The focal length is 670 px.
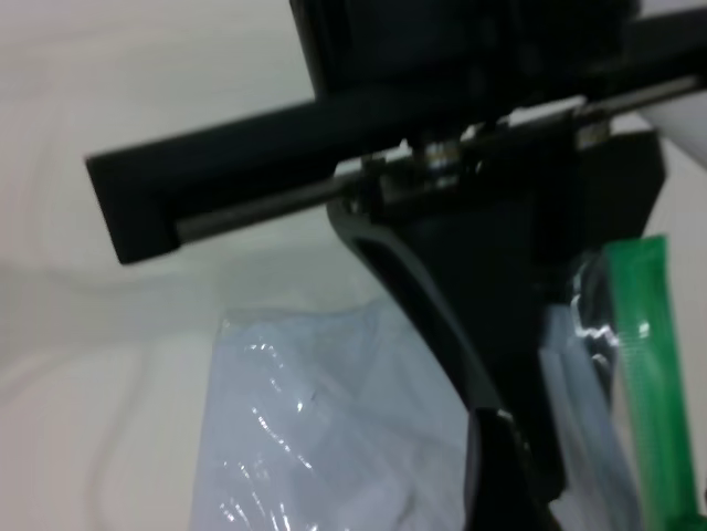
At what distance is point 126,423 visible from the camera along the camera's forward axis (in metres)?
0.318

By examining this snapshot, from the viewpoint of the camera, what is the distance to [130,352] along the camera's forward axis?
339 millimetres

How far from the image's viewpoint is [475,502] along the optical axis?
3.64 inches

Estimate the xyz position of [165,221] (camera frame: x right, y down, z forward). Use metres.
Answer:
(-0.028, -0.007, 0.102)

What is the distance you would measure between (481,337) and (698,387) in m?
0.241

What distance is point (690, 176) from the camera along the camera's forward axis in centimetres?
38.8

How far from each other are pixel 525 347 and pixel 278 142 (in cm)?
5.7

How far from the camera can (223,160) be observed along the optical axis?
0.101 meters

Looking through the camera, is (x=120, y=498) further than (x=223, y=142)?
Yes

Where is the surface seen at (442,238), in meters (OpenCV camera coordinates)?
(0.016, -0.005, 0.111)

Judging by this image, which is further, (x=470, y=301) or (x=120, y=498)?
(x=120, y=498)

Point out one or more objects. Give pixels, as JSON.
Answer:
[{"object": "green strip", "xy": [646, 387]}]

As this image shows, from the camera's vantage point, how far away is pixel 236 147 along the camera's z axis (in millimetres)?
102

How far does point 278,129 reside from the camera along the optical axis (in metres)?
0.103

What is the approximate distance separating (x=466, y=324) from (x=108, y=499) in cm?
23.7

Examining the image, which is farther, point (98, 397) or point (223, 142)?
point (98, 397)

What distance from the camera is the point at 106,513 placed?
0.293 m
